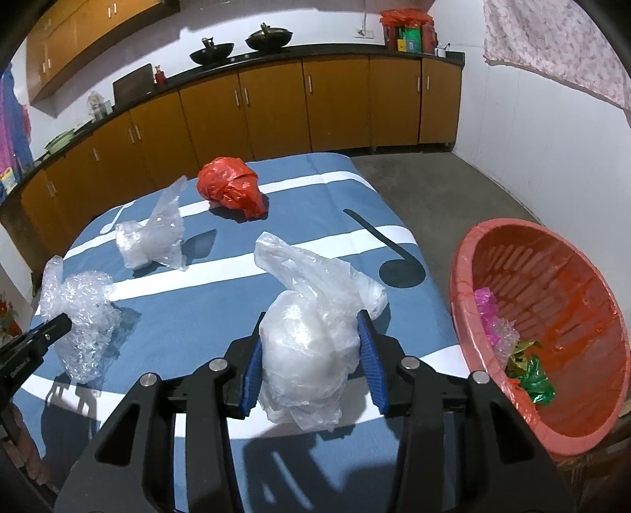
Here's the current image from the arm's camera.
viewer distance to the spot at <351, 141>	1.490 meters
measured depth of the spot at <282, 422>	0.098 meters
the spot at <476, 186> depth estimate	1.240 meters
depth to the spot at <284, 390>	0.083 meters
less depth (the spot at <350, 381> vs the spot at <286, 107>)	the spot at <350, 381>
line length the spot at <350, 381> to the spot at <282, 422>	0.050 meters
